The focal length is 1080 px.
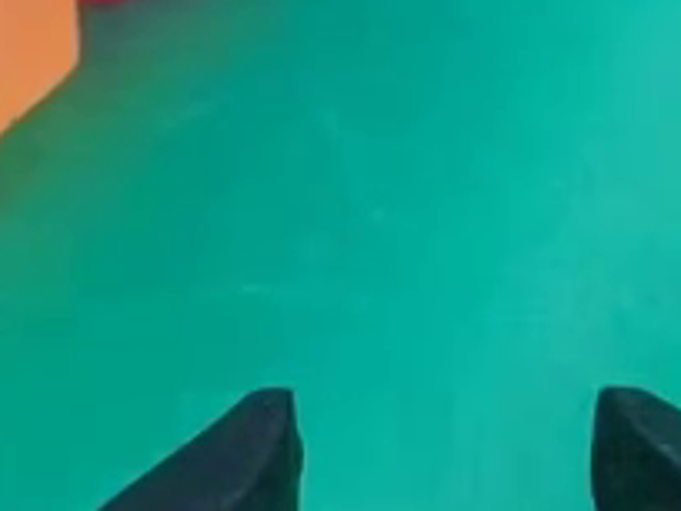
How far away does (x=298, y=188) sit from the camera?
305 millimetres

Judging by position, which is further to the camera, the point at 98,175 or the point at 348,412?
the point at 98,175

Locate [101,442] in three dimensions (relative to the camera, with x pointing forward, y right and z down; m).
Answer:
(0.256, -0.056, 0.044)

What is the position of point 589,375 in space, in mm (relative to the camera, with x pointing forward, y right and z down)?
(261, 60, 29)

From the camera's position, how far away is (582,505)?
239 mm

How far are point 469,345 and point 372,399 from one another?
0.028 meters

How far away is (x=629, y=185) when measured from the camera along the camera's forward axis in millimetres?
300

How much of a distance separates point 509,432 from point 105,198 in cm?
13.2

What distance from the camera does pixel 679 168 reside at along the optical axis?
0.303m

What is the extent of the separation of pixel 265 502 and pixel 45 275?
0.717 feet

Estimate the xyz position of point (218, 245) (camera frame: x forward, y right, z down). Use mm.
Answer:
(293, -33, -3)

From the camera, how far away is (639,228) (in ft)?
0.951

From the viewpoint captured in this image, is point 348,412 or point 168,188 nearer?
point 348,412

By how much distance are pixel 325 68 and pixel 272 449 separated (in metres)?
0.258

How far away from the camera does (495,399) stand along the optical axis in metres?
0.258

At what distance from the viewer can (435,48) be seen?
34.1 centimetres

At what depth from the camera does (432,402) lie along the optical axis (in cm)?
25.8

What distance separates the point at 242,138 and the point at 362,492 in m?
0.120

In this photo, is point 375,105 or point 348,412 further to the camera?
point 375,105

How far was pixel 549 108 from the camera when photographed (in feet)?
1.054

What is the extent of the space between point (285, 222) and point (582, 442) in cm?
10.0
